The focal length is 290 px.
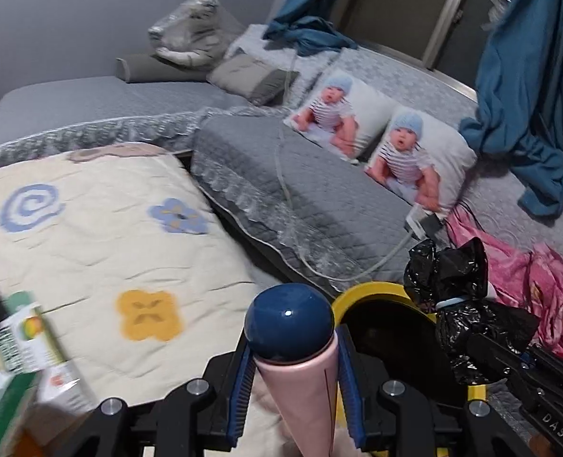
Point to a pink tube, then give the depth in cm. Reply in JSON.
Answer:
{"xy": [302, 404], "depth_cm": 10.0}

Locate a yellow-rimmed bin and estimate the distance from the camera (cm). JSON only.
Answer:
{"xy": [369, 288], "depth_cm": 40.1}

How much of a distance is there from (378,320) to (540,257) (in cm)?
73.2

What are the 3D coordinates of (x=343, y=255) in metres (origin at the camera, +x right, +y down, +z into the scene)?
(0.169, 0.073, 0.777)

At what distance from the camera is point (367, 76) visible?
1.281m

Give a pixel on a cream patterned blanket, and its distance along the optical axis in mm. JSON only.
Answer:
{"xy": [107, 244], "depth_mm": 291}

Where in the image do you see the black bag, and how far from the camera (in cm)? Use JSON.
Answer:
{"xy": [462, 311], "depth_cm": 18.0}

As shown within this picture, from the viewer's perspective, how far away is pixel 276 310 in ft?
0.319

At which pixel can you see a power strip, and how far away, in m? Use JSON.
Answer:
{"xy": [419, 225], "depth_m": 0.814}

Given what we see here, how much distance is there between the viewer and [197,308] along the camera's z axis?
0.264m

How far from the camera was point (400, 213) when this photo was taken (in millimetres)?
912

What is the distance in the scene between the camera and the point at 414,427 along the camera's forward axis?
53 millimetres

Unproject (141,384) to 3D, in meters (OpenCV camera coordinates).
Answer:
(-0.115, 0.122, 0.190)

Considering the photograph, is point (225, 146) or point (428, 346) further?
point (225, 146)

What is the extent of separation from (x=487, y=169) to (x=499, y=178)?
0.215 ft

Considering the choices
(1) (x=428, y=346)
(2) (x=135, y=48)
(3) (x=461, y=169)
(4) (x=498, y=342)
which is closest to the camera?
(4) (x=498, y=342)

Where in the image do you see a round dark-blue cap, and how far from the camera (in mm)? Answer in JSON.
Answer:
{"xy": [288, 323], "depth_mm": 94}

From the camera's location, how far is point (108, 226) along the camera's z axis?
310 millimetres

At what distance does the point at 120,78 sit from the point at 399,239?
5.678 feet

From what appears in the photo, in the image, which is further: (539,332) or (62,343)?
(539,332)

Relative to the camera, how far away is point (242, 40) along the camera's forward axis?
171.2 cm

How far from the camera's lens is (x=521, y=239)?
2.933 feet

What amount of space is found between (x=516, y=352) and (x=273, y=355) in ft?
0.589
